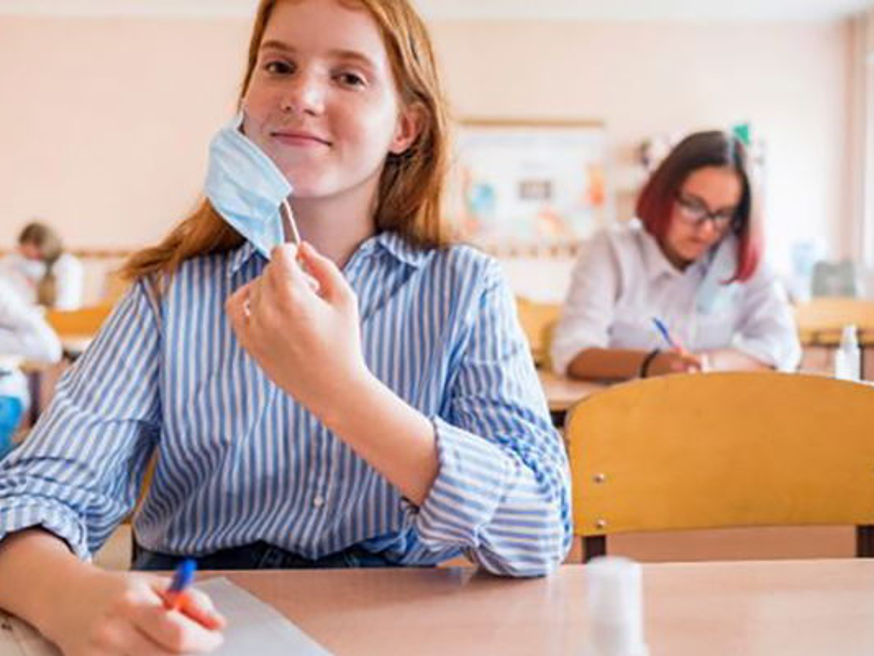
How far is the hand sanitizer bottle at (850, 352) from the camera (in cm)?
186.0
